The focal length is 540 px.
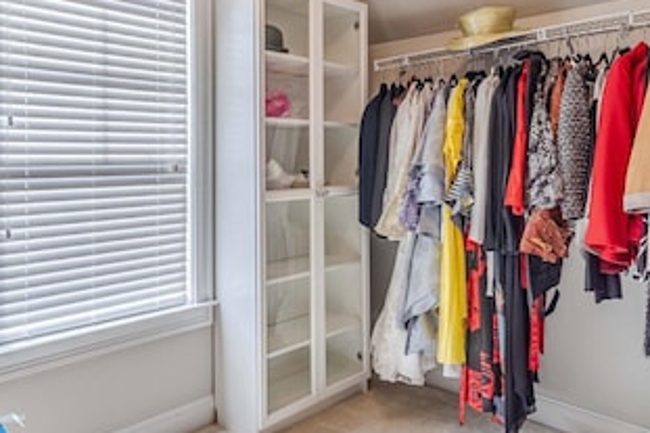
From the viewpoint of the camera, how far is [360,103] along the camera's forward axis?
2.84 meters

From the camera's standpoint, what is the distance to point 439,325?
8.34 feet

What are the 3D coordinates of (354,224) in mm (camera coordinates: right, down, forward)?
(121, 31, 2940)

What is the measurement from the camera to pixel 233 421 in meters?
2.48

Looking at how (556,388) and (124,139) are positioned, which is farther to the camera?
(556,388)

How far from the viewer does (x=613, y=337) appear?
266 cm

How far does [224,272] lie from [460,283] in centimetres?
102

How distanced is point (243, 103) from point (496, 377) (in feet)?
5.02

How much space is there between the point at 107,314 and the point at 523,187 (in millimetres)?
1686

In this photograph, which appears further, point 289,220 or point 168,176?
point 289,220

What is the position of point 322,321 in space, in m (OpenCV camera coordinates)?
(-0.04, 0.49, 2.68)

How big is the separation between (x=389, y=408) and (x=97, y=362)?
147 centimetres

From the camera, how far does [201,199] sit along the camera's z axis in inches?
93.7

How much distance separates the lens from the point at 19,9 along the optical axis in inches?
66.0

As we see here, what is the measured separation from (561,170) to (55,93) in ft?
6.16

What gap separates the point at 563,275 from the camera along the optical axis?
2.73 meters

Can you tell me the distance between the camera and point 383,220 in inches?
102

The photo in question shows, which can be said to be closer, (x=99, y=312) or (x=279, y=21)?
(x=99, y=312)

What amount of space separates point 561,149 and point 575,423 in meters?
1.34

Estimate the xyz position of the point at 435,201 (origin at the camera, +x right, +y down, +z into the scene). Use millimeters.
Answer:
(437, -75, 2405)

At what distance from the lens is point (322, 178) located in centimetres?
266
